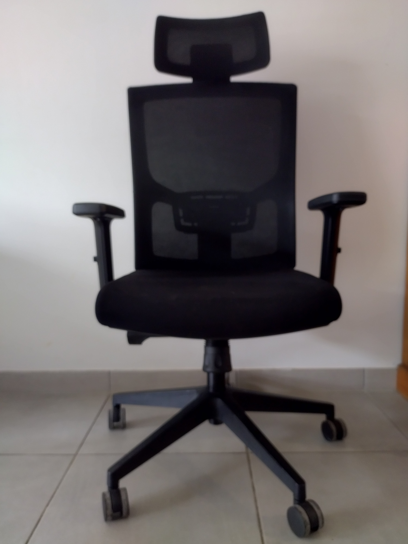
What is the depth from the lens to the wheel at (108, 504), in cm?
77.3
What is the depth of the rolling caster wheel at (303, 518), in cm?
72.8
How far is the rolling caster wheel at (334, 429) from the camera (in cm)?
104.2
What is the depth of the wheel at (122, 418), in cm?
111.7
